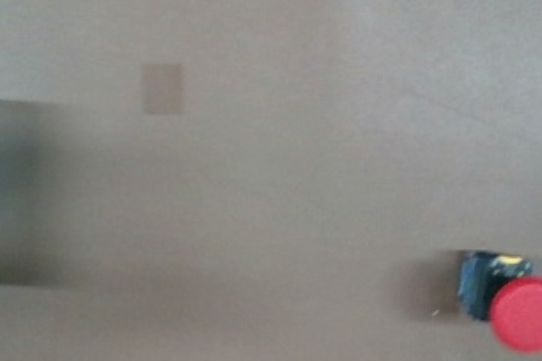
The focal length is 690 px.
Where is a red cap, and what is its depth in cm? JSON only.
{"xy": [532, 307], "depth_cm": 33.8}
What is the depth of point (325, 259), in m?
0.411
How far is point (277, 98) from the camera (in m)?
0.399
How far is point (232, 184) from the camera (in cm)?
40.6
